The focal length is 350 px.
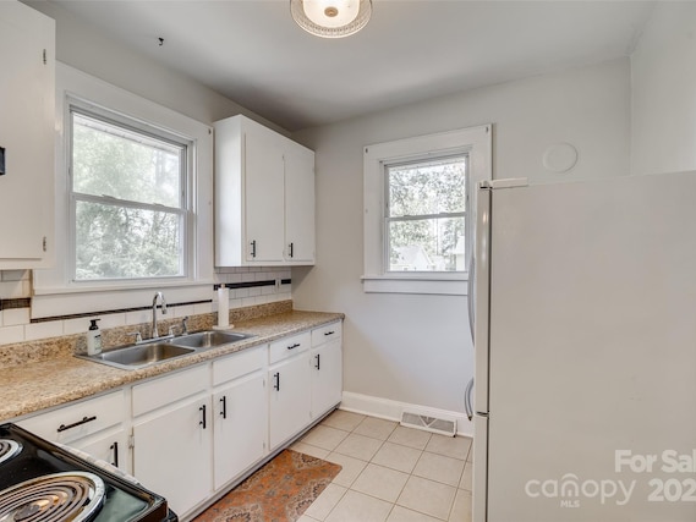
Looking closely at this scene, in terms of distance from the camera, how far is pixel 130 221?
2.17 meters

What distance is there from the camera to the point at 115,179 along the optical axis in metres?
2.09

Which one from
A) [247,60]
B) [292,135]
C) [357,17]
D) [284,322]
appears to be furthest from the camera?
[292,135]

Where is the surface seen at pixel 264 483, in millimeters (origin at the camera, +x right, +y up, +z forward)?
(-498, -1333, 2102)

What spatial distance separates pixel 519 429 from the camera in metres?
1.29

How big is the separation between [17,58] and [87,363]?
1.31 meters

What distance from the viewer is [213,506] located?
1911 mm

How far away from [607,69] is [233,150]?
8.39ft

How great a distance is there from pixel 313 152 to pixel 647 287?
274 centimetres

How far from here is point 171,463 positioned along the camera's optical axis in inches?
65.8

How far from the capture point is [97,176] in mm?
1996

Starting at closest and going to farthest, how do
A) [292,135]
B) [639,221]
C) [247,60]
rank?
[639,221] < [247,60] < [292,135]

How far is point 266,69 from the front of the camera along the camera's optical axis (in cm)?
235

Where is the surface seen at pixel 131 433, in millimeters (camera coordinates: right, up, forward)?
(-937, -746, 1521)

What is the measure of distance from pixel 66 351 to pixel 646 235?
8.32 ft

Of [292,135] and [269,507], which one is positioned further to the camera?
[292,135]

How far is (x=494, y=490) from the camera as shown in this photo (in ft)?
4.35

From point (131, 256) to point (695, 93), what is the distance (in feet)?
9.48

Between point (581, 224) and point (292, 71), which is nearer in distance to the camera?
point (581, 224)

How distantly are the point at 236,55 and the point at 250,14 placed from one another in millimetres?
415

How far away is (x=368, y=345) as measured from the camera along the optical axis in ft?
10.1

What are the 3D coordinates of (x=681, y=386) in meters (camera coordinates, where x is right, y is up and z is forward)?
(1.07, -0.40, 1.12)
